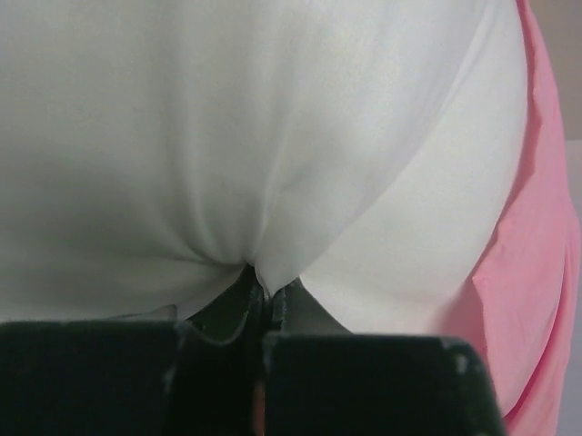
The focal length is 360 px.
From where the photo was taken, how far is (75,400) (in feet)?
0.098

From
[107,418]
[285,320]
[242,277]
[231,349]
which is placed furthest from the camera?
[242,277]

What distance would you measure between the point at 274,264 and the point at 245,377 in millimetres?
65

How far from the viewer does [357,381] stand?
31 mm

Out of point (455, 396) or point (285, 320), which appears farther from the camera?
point (285, 320)

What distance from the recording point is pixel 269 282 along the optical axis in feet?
0.360

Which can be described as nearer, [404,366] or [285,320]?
[404,366]

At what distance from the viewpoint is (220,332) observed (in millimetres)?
70

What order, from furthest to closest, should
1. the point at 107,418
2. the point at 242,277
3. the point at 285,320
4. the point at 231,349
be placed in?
the point at 242,277
the point at 285,320
the point at 231,349
the point at 107,418

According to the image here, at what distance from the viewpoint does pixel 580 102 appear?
2.048 ft

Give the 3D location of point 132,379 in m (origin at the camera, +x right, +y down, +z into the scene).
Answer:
(-0.014, 0.014, 0.031)

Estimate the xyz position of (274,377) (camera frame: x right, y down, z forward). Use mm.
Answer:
(-1, 14, 31)

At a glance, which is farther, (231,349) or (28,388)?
(231,349)

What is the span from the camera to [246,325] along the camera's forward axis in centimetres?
7.6

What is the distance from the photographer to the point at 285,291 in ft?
0.333

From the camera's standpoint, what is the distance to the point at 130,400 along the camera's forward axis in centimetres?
3.0

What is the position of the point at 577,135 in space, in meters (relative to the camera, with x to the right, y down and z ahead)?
(0.581, -0.171, 0.709)

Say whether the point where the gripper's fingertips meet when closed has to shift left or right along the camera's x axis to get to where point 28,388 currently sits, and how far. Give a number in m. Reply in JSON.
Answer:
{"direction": "left", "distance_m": 0.017}

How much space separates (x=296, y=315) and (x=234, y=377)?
32 mm

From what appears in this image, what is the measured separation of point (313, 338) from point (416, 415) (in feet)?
0.035

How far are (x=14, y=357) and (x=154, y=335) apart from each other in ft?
0.041

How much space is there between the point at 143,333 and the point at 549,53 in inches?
28.20

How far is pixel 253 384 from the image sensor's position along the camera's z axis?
0.219ft

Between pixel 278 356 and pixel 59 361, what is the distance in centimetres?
2.0

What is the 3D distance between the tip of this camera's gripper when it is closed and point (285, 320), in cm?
6.9

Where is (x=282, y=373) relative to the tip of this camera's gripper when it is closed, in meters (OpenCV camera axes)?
(0.005, -0.004, -0.118)
